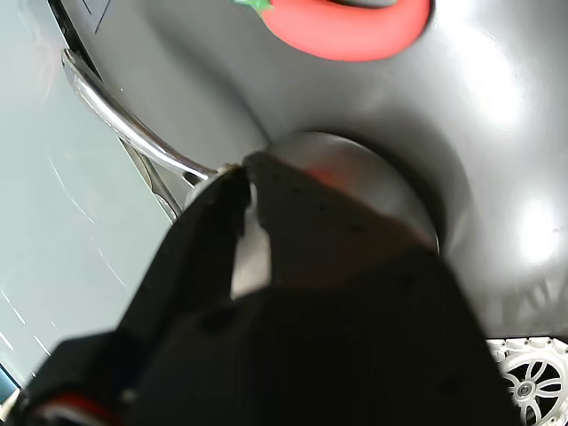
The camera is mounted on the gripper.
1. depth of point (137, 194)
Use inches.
22.4 inches
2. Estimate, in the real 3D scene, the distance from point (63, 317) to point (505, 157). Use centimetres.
58.4 centimetres
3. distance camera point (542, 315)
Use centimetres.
25.2 centimetres
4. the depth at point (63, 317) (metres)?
0.492 metres
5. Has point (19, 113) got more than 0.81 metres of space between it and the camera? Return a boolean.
false
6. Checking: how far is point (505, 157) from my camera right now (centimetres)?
21.3 centimetres
